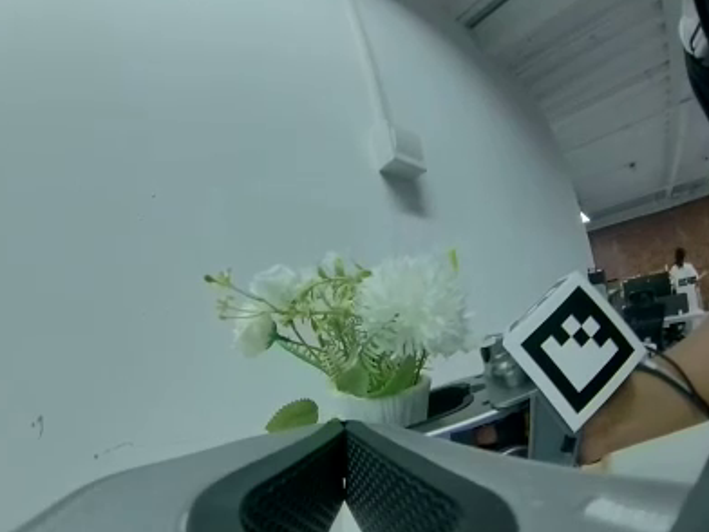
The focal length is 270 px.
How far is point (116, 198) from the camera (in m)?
0.226
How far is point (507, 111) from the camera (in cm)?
86.0
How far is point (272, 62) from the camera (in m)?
0.365
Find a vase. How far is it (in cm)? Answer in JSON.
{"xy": [404, 409], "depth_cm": 16.6}
